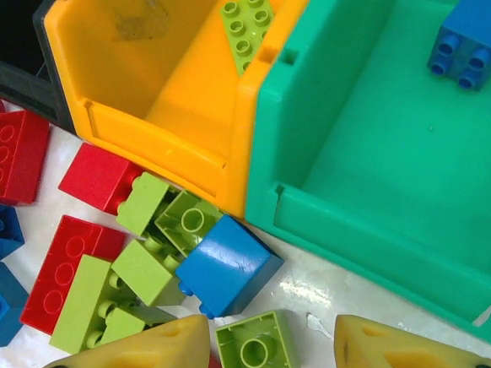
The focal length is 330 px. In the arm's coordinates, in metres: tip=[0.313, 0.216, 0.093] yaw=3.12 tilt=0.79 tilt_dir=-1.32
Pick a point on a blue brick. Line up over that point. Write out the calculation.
Blue brick: pixel (231, 265)
Spot straight below the gripper: (313, 322)
Error right in the picture: about -0.033 m
Error up in the picture: about 0.026 m
Picture right, in the arm's axes = (cos(yaw), sin(yaw)) = (cos(3.12), sin(3.12)) = (-1.000, 0.022)
Picture up, in the arm's axes = (-sin(yaw), cos(yaw)) = (-0.022, -1.000)
Move = error right * picture right + error up * picture up = -0.033 * (-1.000, 0.022) + 0.026 * (-0.022, -1.000) = (0.032, -0.027) m
Goal = tip + move = (0.313, 0.216) + (0.032, -0.027) = (0.345, 0.189) m
Length of the move = sqrt(0.032^2 + (-0.027)^2) = 0.042 m
Lined up before moving (within 0.02 m)? 0.042 >= 0.02, so no
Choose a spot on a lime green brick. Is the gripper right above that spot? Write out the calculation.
Lime green brick: pixel (98, 290)
Spot straight below the gripper: (313, 322)
Error right in the picture: about -0.105 m
Error up in the picture: about 0.015 m
Picture right, in the arm's axes = (cos(yaw), sin(yaw)) = (cos(3.12), sin(3.12)) = (-1.000, 0.022)
Picture up, in the arm's axes = (-sin(yaw), cos(yaw)) = (-0.022, -1.000)
Move = error right * picture right + error up * picture up = -0.105 * (-1.000, 0.022) + 0.015 * (-0.022, -1.000) = (0.105, -0.017) m
Goal = tip + move = (0.313, 0.216) + (0.105, -0.017) = (0.418, 0.199) m
Length of the move = sqrt(0.105^2 + (-0.017)^2) = 0.106 m
Lined up (within 0.02 m)? 0.106 >= 0.02, so no
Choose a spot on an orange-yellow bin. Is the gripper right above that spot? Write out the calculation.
Orange-yellow bin: pixel (156, 92)
Spot straight below the gripper: (313, 322)
Error right in the picture: about -0.098 m
Error up in the picture: about 0.147 m
Picture right, in the arm's axes = (cos(yaw), sin(yaw)) = (cos(3.12), sin(3.12)) = (-1.000, 0.022)
Picture up, in the arm's axes = (-sin(yaw), cos(yaw)) = (-0.022, -1.000)
Move = error right * picture right + error up * picture up = -0.098 * (-1.000, 0.022) + 0.147 * (-0.022, -1.000) = (0.095, -0.149) m
Goal = tip + move = (0.313, 0.216) + (0.095, -0.149) = (0.408, 0.067) m
Length of the move = sqrt(0.095^2 + (-0.149)^2) = 0.177 m
Lined up (within 0.02 m)? 0.177 >= 0.02, so no
